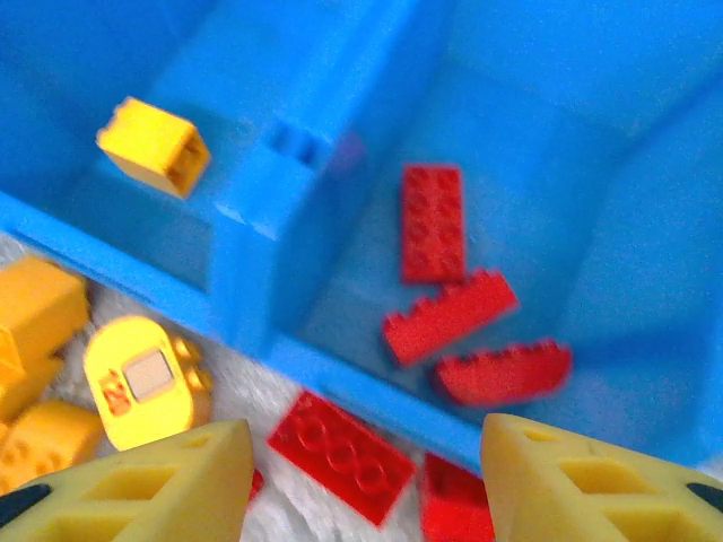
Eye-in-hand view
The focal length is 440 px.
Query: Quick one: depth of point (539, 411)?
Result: 21.2 cm or so.
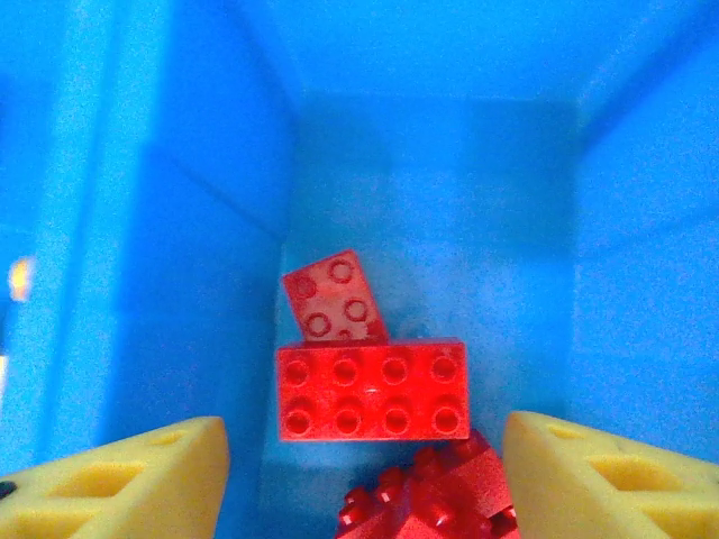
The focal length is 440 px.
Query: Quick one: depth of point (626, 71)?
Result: 16.9 cm or so.
